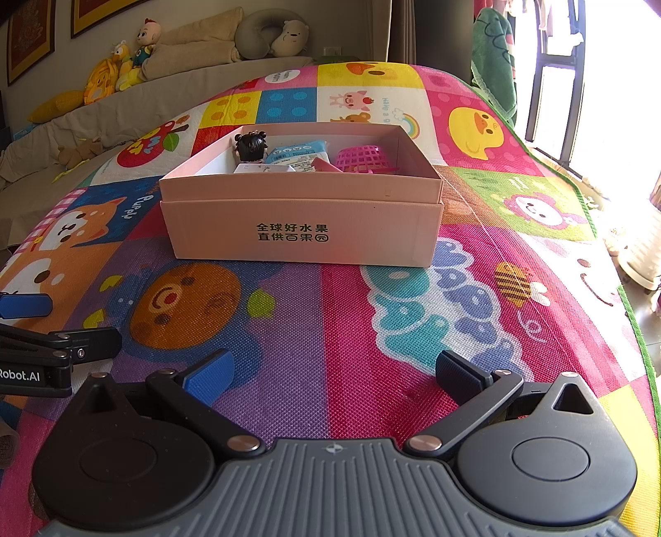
- direct distance the colourful play mat near (372, 314)–the pink cardboard box near (301, 225): 7.5cm
- the beige sofa near (123, 108) distance to camera: 101.0cm
- estimated depth of the black-haired doll near (249, 146): 30.8cm
- distance camera to the green blanket near (493, 62): 101.3cm
- the colourful play mat near (372, 314) z distance from camera: 18.5cm
